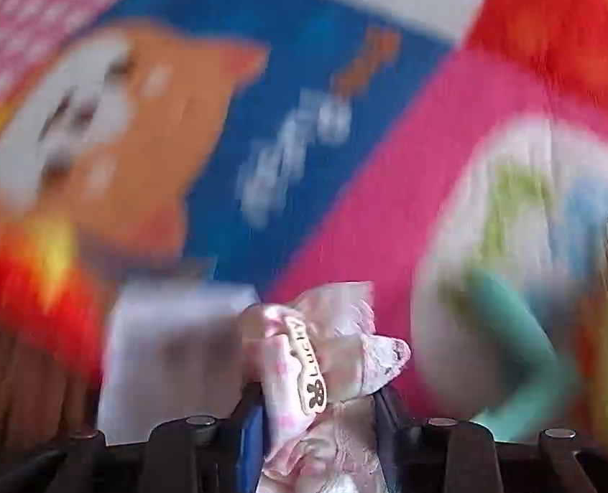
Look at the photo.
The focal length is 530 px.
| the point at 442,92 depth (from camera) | 231 millimeters. |
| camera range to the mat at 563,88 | 235 millimeters. |
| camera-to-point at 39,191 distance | 210 millimeters. |
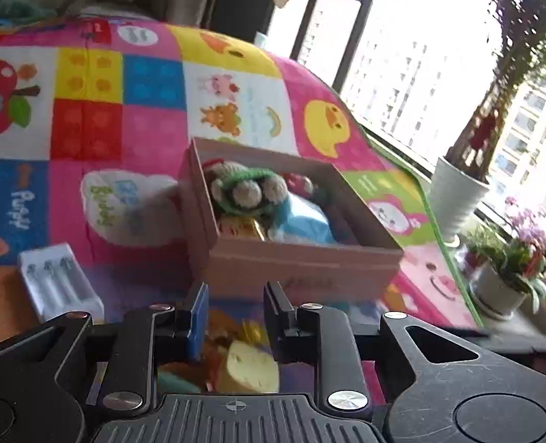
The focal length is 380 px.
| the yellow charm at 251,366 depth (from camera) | 243 millimeters. |
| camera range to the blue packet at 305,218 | 396 millimeters. |
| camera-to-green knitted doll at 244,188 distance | 325 millimeters. |
